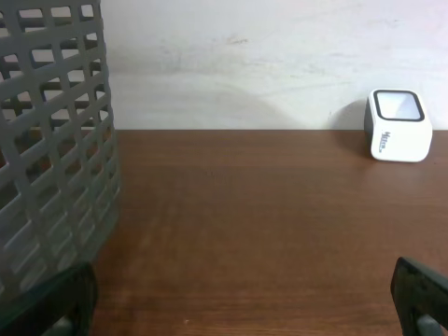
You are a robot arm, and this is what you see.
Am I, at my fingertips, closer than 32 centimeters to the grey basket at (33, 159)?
Yes
